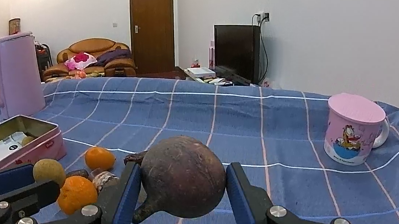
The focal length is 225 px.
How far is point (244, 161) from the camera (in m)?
0.299
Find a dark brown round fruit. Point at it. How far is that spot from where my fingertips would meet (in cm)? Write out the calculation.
Where the fingertips would meet: pixel (183, 170), depth: about 12.9 cm
Dark brown round fruit: pixel (184, 181), depth: about 10.2 cm
Forward = object depth - fingertip depth = 10.2 - 12.9 = -2.7 cm
Right of the fingertips: about 0.0 cm
Down from the fingertips: about -0.3 cm
Straight-line distance = sqrt(forward^2 + right^2 + down^2) = sqrt((-2.7)^2 + 0.0^2 + (-0.3)^2) = 2.7 cm
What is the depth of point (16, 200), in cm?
9.9
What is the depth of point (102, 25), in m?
3.966
